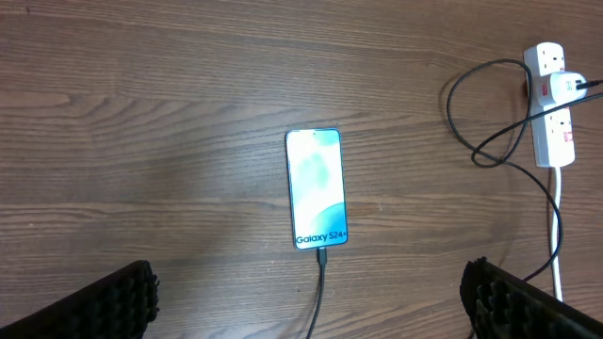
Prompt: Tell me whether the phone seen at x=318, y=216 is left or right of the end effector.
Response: That's right.

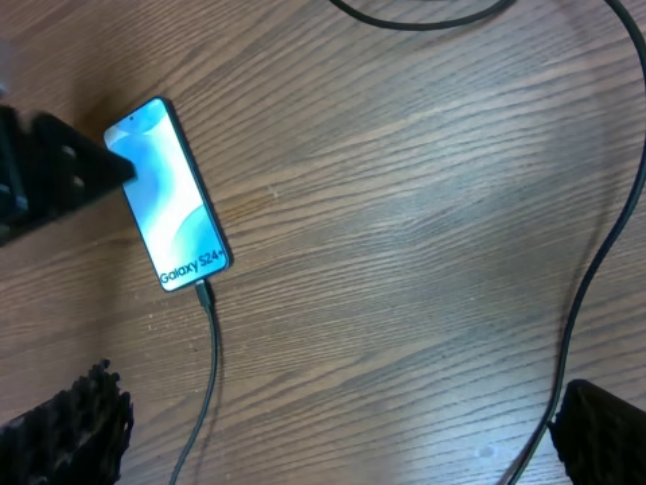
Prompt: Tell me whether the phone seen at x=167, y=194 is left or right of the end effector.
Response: That's left.

